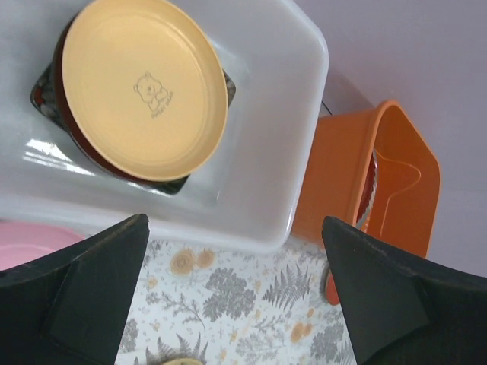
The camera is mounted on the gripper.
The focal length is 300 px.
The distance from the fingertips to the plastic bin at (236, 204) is 301 millimeters.
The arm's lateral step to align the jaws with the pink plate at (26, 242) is 217 millimeters left.
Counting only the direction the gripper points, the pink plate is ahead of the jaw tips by 66 millimeters.
